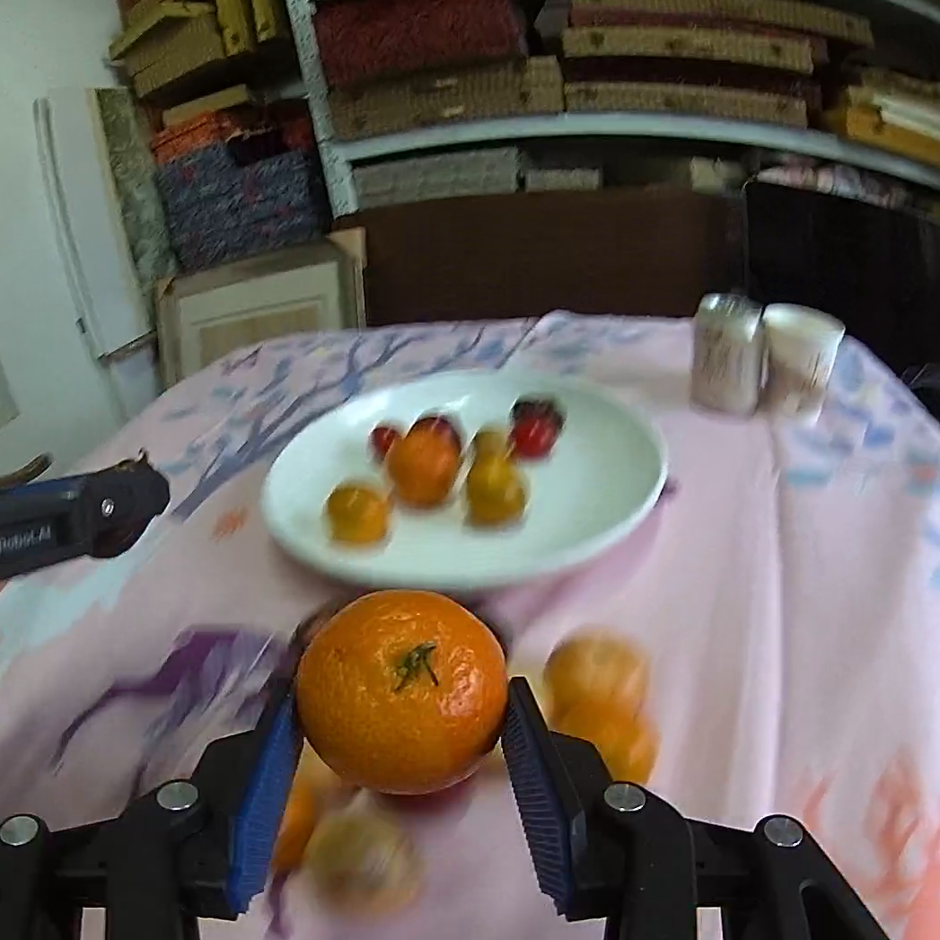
Q1. Were the wrist camera rolled upside down about its lens axis, would the paper cup show up to the right or left of the orange located at x=402, y=683?
A1. left

Q2. Compared with the paper cup, does the orange located at x=402, y=683 have more room between it and the photo's bottom edge?
A2. no

Q3. If this photo were rotated 90 degrees counterclockwise, would the paper cup end up above or below the orange located at x=402, y=683?
A3. above

Q4. If the camera may only move in a straight line, which of the orange located at x=402, y=683 or the paper cup is the shorter trip to bump?
A4. the orange

Q5. Stretching a string straight from the camera to each, which of the orange located at x=402, y=683 or the paper cup needs more string?
A5. the paper cup

